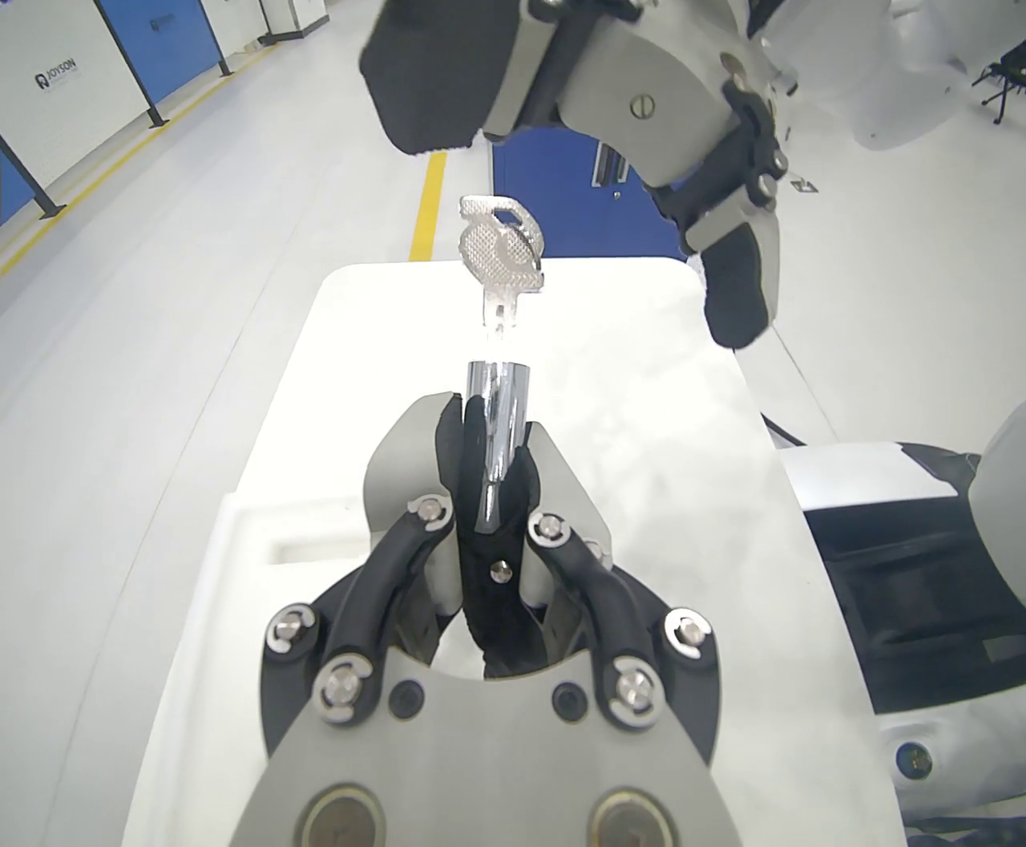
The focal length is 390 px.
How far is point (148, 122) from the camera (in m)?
2.859
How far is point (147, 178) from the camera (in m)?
2.319
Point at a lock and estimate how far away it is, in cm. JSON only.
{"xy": [498, 401], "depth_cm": 10.8}
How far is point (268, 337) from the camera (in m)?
1.426
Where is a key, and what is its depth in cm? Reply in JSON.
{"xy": [501, 253], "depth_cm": 11.7}
